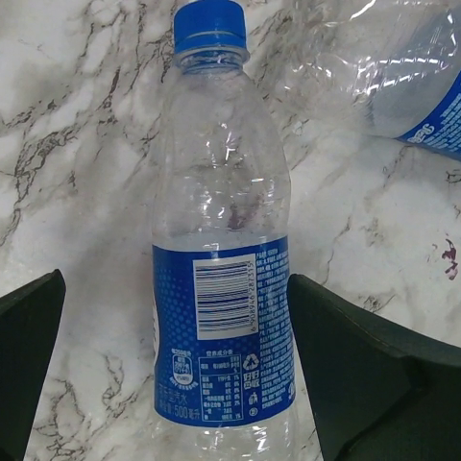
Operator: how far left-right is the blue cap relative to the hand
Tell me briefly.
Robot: Approximately 1.2 cm to the right.
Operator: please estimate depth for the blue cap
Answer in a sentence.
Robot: The blue cap sits about 14.6 cm away.
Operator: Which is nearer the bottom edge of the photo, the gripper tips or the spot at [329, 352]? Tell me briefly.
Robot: The spot at [329, 352] is closer to the bottom edge than the gripper tips.
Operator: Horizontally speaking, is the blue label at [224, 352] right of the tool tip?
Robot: Yes.
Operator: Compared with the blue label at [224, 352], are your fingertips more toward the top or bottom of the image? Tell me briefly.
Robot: The fingertips are closer to the top edge than the blue label at [224, 352].
